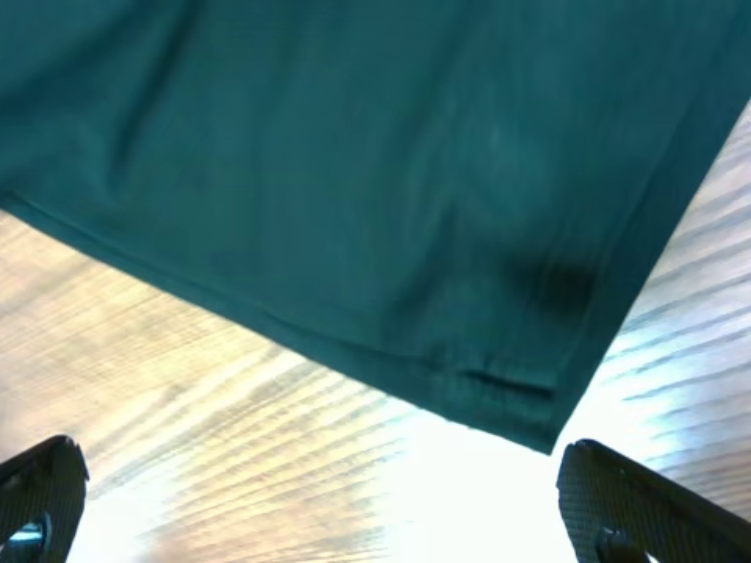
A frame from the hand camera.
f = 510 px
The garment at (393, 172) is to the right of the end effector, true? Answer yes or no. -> Yes
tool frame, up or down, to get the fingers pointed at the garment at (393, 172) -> Up
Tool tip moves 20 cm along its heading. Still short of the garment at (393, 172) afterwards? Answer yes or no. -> No
